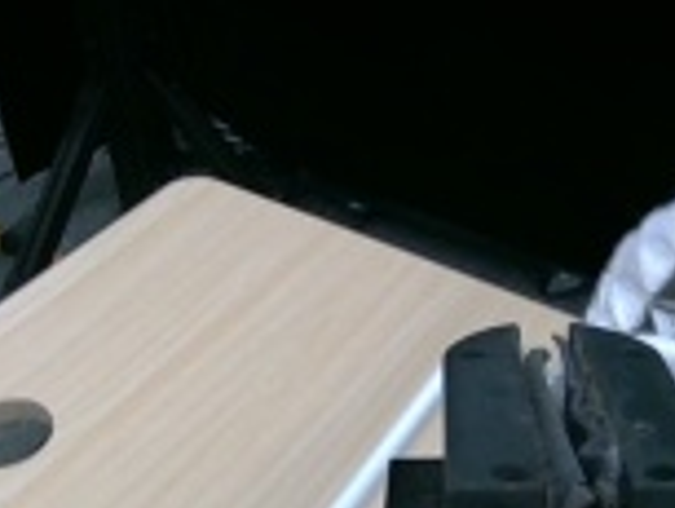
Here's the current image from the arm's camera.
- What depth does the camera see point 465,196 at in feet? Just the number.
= 4.6
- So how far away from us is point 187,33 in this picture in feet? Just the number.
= 5.0
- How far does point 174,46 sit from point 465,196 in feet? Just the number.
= 1.7
